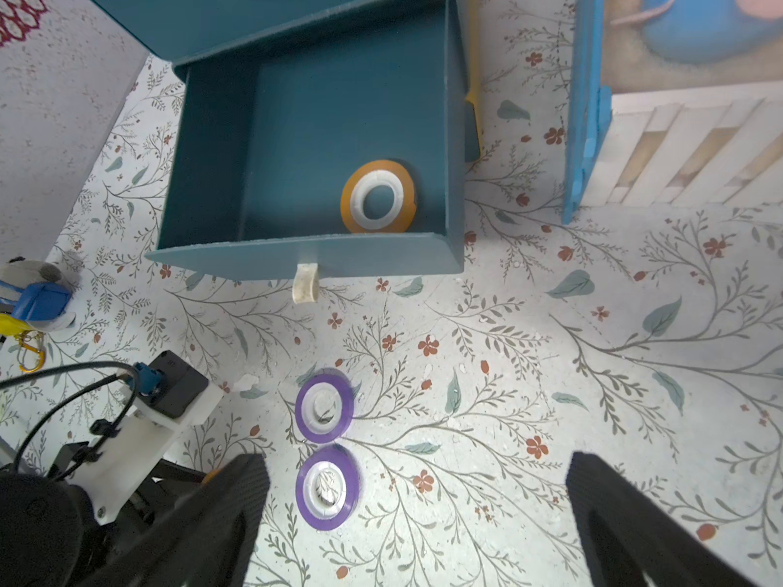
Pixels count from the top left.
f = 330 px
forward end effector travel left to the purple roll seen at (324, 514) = 99 millimeters
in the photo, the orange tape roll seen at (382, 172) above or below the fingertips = above
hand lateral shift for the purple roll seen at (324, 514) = left 77 millimeters
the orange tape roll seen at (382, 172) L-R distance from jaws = left 25 millimeters
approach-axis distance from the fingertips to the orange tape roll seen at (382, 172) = 177 millimeters
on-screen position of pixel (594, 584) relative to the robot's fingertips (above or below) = below
